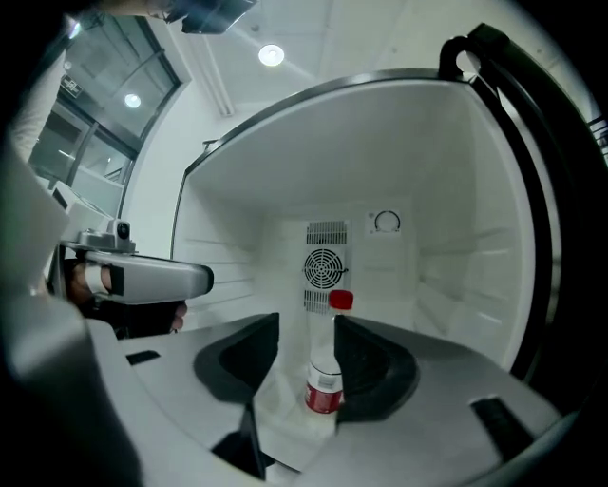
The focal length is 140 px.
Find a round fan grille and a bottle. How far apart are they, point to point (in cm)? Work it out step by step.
Round fan grille: pixel (324, 269), depth ≈ 28.0 cm
Bottle: pixel (321, 374), depth ≈ 26.2 cm
Gap across the image ≈ 25.2 cm
Depth gap = 28.0 − 26.2 = 1.8 cm
Distance = √(gap across the image² + depth gap²) = √(25.2² + 1.8²) = 25.3 cm
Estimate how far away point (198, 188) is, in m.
0.214
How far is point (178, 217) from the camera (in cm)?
19.0
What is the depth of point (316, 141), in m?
0.129
